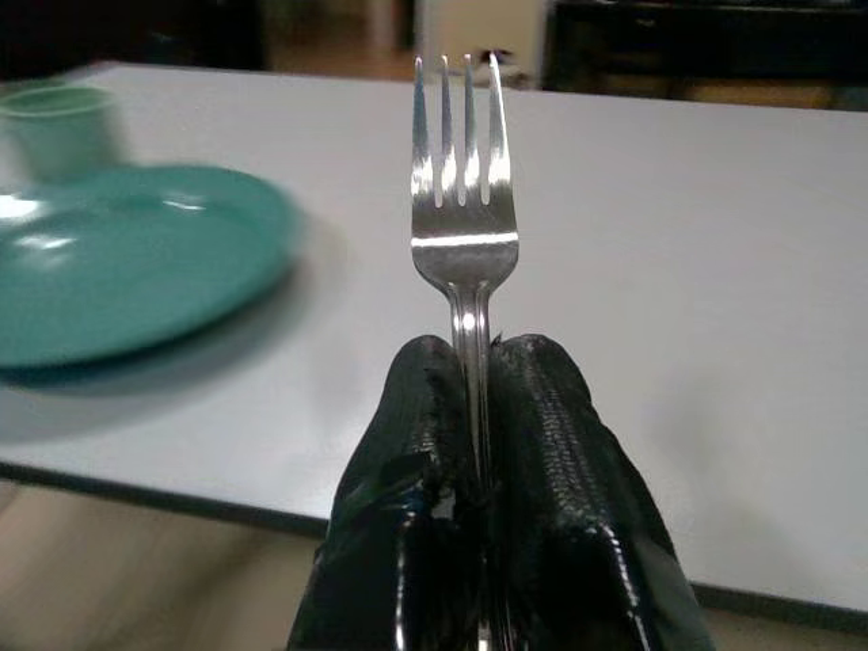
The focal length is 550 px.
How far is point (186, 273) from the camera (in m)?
0.310
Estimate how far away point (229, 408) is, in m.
0.235
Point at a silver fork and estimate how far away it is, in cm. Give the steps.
Position in the image: (465, 240)
Opposite edges: (421, 274), (509, 274)
Apparent size = 509 - 421 = 88 px
Actual size: about 1.9 cm
Depth = focal length * actual size / apparent size = 550 * 1.9 / 88 = 11.9 cm
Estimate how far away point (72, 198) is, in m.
0.355
